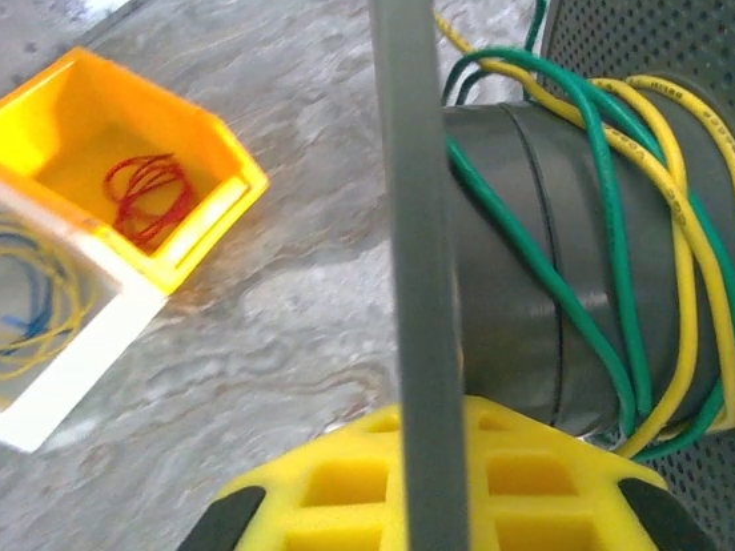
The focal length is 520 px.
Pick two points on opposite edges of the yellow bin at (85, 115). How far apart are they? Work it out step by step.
Physical size ≈ 18.5 cm
Opposite edges: (18, 88), (226, 228)
Apparent size = √((226 - 18)² + (228 - 88)²) = 251 px
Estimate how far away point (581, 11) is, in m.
0.151
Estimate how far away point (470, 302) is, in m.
0.087
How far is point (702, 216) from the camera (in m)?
0.093
